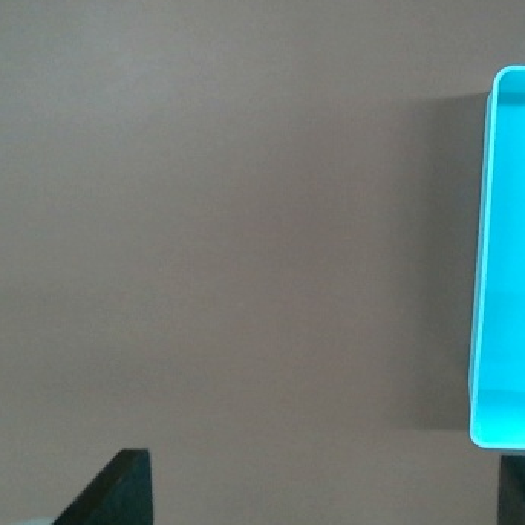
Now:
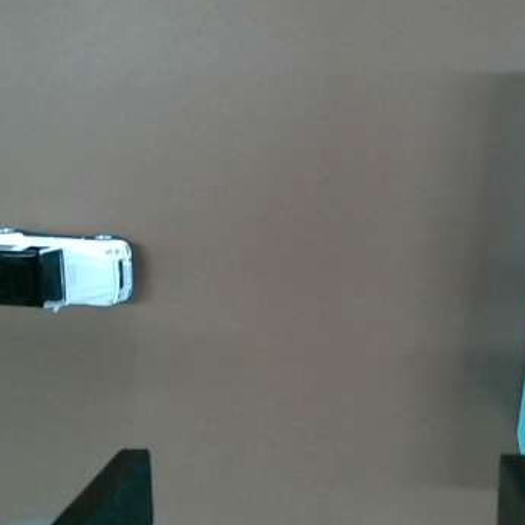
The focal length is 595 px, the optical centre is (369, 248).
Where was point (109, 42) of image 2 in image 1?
[136, 88]
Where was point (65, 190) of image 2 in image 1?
[104, 203]
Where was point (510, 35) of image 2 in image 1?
[442, 71]
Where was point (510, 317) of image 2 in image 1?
[455, 289]
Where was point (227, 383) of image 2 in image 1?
[235, 351]
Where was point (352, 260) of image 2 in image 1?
[330, 249]
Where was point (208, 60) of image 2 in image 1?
[213, 99]
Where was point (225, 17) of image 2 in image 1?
[225, 66]
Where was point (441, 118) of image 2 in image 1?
[393, 136]
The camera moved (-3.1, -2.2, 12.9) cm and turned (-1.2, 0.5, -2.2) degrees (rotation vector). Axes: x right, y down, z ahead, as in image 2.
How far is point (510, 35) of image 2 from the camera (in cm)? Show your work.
In image 1: (442, 71)
Lens distortion: small
Corrected for the turn = (442, 71) rotated by (1.2, -0.5, 2.2) degrees = (444, 60)
Parallax in x = 444 − 510 = -66 px
Pixels from centre = 444 − 369 = 75 px
Depth = (focal length × move right − pixels from centre × move ahead) ÷ parallax = (595 × (-3.1) − 75 × 12.9) ÷ (-66) = (-1844.5 − 967.5) ÷ (-66) = -2812 ÷ (-66) = 42.6 cm
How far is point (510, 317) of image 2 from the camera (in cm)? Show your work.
In image 1: (455, 289)
Lens distortion: small
Corrected for the turn = (455, 289) rotated by (1.2, -0.5, 2.2) degrees = (448, 280)
Parallax in x = 448 − 510 = -62 px
Pixels from centre = 448 − 369 = 79 px
Depth = (focal length × move right − pixels from centre × move ahead) ÷ parallax = (595 × (-3.1) − 79 × 12.9) ÷ (-62) = (-1844.5 − 1019.1) ÷ (-62) = -2863.6 ÷ (-62) = 46.2 cm
